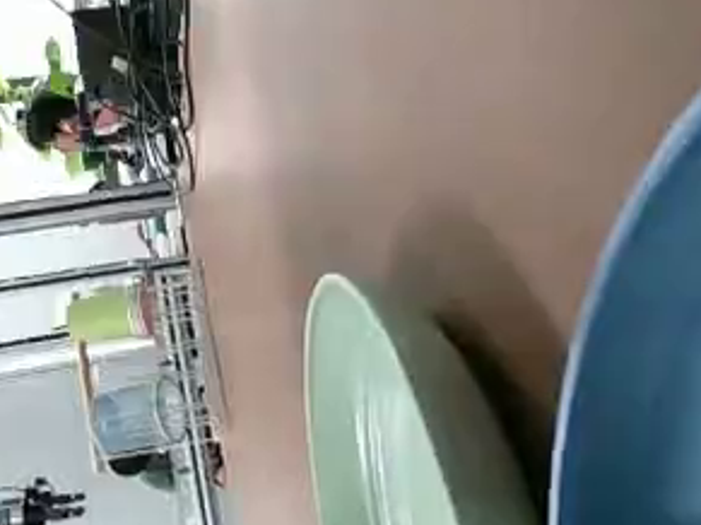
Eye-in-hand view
Say whether the point at (651, 133) is located less than 10 in from the camera that shot this. (Y/N)
Y.
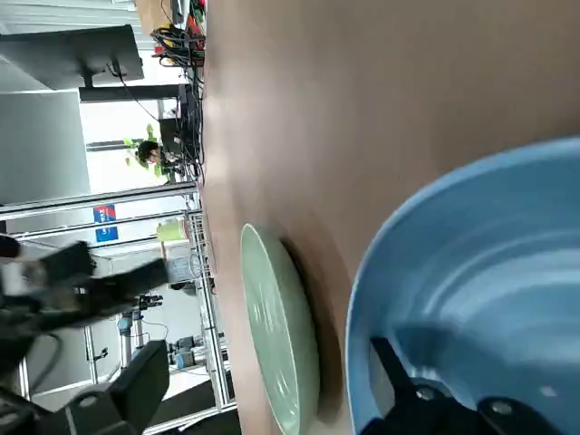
Say whether the blue plate at (471, 291) is located less than 9 in from the camera that shot this. (Y/N)
Y.
